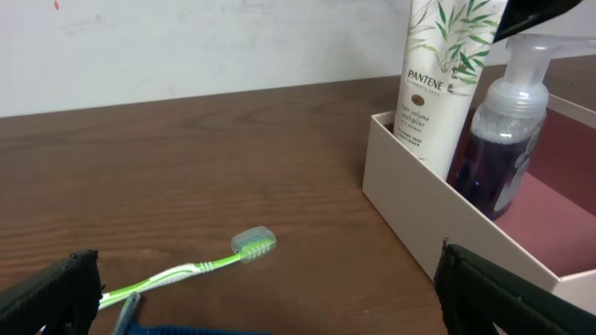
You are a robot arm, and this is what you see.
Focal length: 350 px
The along-axis distance from the fingertips to the tube seen at <444, 64> works out to 18.4 cm.
In the gripper's forward direction, the gap from the tips to the bottle seen at <498, 140> measures 18.8 cm.
The toothbrush seen at <200, 266> lies roughly 22.2 cm from the fingertips.
